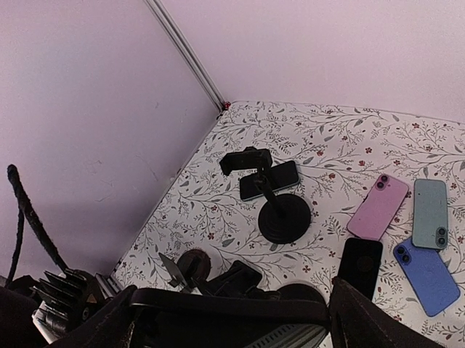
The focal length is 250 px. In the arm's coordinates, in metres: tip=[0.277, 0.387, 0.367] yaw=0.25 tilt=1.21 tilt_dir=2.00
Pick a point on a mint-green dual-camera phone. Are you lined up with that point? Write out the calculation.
Mint-green dual-camera phone: at (430, 233)
Going straight down, the gripper lands at: (330, 330)
Gap right in the picture ≈ 0.214 m
Gap up in the picture ≈ 0.110 m
Picture right, in the arm's axes = (cos(yaw), sin(yaw)) = (cos(0.25), sin(0.25)) = (0.969, 0.247)
Picture up, in the arm's axes = (-sin(yaw), cos(yaw)) = (-0.247, 0.969)
Move = gap right * picture right + gap up * picture up = 0.214 * (0.969, 0.247) + 0.110 * (-0.247, 0.969) = (0.180, 0.159) m
Target = tip + move = (0.277, 0.387) + (0.180, 0.159) = (0.457, 0.546) m
Length of the move = sqrt(0.180^2 + 0.159^2) = 0.240 m
Lined up (within 0.02 m)? 0.240 >= 0.02, so no
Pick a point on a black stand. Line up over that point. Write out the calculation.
Black stand: at (285, 217)
Going straight down, the gripper lands at: (330, 330)
Gap right in the picture ≈ -0.047 m
Gap up in the picture ≈ 0.232 m
Picture right, in the arm's axes = (cos(yaw), sin(yaw)) = (cos(0.25), sin(0.25)) = (0.969, 0.247)
Picture up, in the arm's axes = (-sin(yaw), cos(yaw)) = (-0.247, 0.969)
Move = gap right * picture right + gap up * picture up = -0.047 * (0.969, 0.247) + 0.232 * (-0.247, 0.969) = (-0.103, 0.213) m
Target = tip + move = (0.277, 0.387) + (-0.103, 0.213) = (0.174, 0.600) m
Length of the move = sqrt((-0.103)^2 + 0.213^2) = 0.237 m
Lined up already (within 0.02 m)? 0.237 >= 0.02, so no
